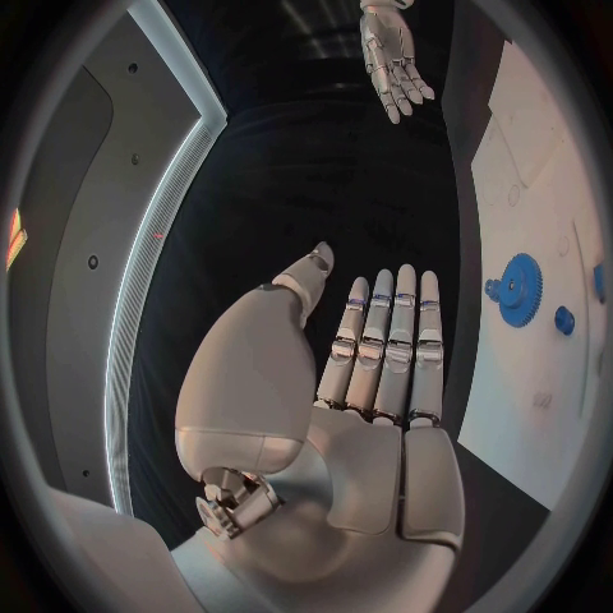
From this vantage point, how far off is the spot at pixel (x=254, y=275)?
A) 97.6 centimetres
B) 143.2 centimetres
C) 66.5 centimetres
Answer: C)
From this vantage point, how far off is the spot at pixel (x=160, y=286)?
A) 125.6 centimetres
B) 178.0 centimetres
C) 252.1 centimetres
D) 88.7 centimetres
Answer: D)
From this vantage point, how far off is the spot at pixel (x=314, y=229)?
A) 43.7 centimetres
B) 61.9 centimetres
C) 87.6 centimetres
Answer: B)
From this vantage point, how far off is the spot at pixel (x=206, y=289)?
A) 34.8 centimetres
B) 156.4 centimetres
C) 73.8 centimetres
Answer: C)
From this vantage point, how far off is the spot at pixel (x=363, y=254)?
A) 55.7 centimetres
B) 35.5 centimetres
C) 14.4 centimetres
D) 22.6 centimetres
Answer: A)
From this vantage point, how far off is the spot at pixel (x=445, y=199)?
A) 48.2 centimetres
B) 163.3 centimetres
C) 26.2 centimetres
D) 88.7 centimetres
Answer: A)
